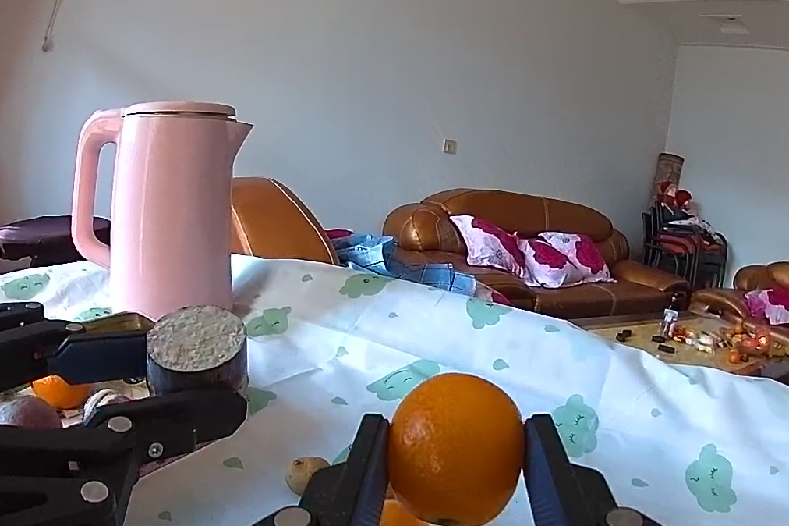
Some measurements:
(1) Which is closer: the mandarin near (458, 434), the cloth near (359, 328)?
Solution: The mandarin
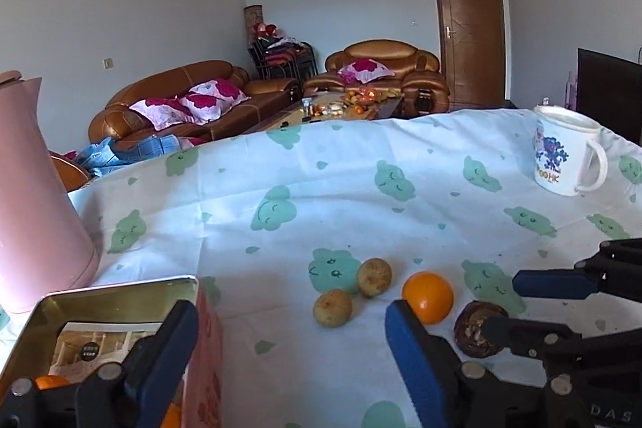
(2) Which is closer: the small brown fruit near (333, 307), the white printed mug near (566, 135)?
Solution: The small brown fruit
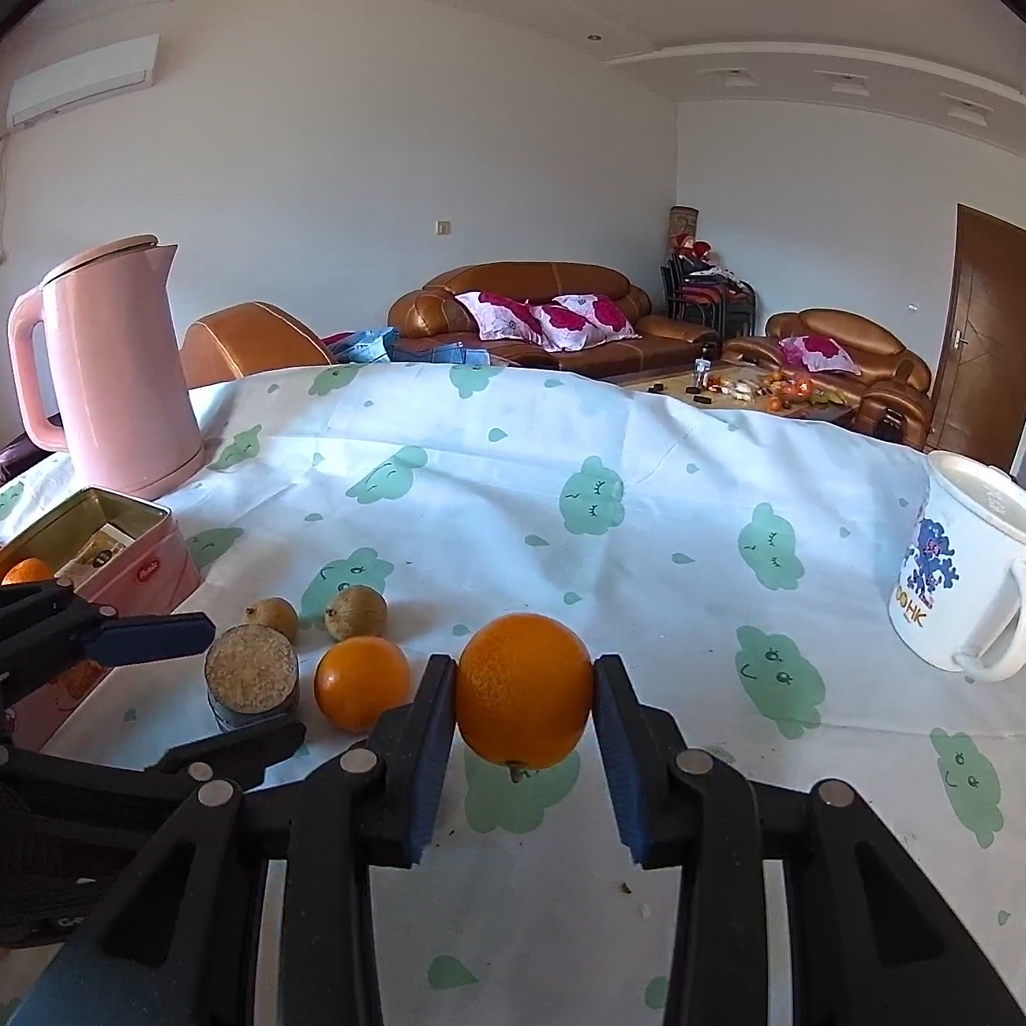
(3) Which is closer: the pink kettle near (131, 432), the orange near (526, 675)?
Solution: The orange
